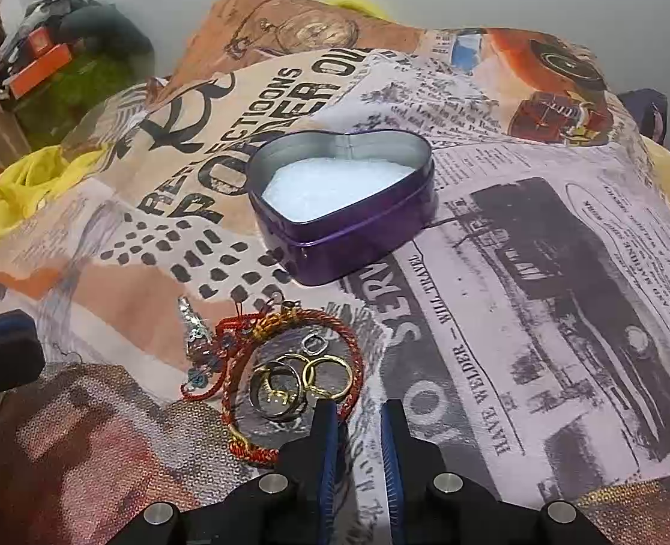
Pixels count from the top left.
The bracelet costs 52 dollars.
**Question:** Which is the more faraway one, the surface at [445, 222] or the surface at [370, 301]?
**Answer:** surface at [445, 222]

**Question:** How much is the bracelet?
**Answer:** 52 dollars

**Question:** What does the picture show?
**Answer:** A gripper reaches toward a red cord bracelet and some rings, with an open purple heart-shaped tin behind them on printed fabric.

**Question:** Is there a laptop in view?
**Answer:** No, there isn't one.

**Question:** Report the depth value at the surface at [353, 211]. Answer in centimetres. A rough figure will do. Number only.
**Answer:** 16

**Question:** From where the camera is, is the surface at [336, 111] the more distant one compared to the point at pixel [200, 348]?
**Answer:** Yes.

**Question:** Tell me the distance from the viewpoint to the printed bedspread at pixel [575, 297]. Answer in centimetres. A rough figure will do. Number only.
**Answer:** 14

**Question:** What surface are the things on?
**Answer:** They are on fabric printed with newspaper-style text and pictures.

